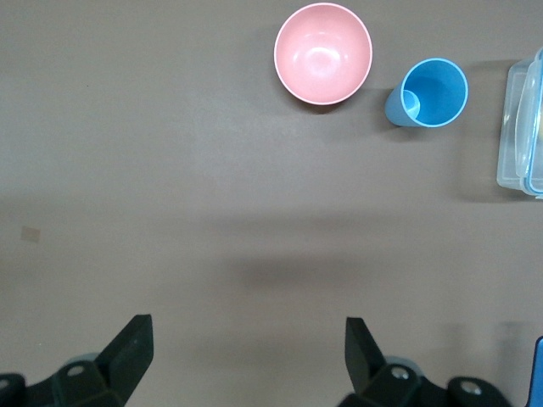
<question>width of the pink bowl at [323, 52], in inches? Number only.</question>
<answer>5.2</answer>
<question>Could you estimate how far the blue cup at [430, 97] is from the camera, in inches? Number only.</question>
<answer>18.6</answer>
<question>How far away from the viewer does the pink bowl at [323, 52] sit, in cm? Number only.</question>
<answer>48.5</answer>
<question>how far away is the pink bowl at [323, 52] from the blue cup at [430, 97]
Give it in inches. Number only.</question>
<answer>6.6</answer>
